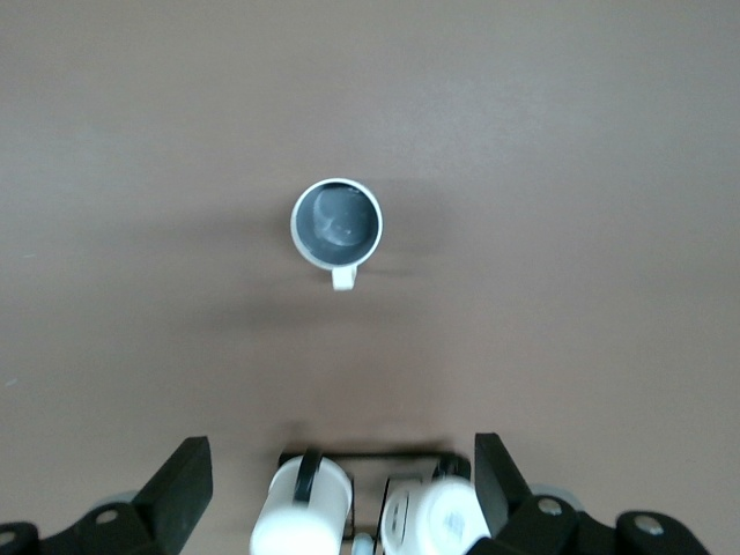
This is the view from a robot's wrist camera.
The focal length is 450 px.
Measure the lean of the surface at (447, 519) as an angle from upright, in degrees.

53

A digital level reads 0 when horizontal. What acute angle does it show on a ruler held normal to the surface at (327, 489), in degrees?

0

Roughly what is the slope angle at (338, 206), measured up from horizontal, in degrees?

1

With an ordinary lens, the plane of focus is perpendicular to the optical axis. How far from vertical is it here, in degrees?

75

